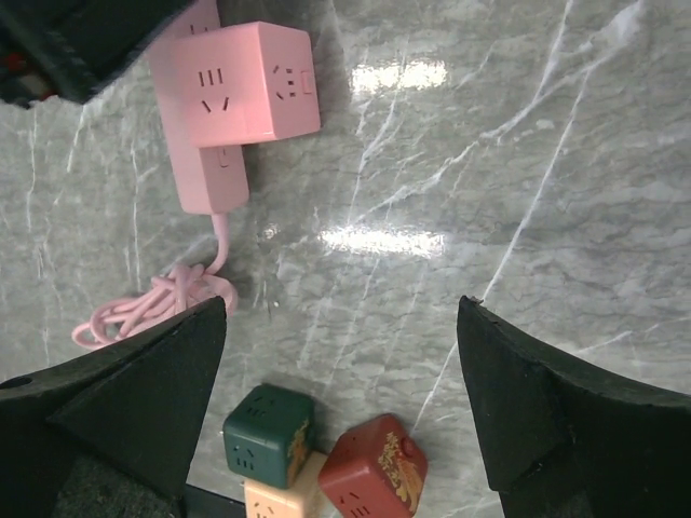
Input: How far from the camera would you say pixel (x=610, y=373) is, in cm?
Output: It's about 8.4cm away.
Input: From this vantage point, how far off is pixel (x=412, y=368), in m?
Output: Roughly 0.319m from the viewpoint.
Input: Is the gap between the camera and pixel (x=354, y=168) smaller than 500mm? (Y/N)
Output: Y.
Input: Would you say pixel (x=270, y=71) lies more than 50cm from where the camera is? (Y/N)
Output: N.
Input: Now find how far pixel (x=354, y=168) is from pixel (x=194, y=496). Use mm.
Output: roughly 439mm
